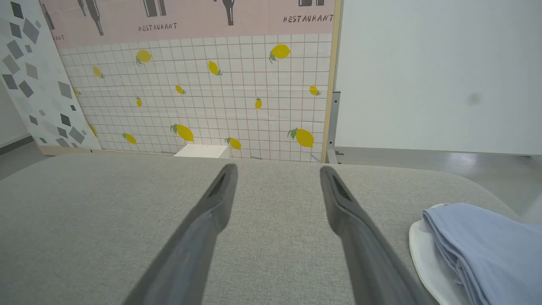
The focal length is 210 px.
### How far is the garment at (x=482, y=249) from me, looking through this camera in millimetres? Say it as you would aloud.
two hundred nine millimetres

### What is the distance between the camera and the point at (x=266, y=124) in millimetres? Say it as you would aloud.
nine hundred thirty-three millimetres

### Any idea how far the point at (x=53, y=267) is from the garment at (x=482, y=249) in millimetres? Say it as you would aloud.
four hundred ninety-two millimetres

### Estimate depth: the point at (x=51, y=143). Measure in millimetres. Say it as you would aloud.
one thousand two hundred sixty-four millimetres

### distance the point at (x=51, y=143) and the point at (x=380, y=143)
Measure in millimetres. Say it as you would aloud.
one thousand nine hundred fifty-five millimetres

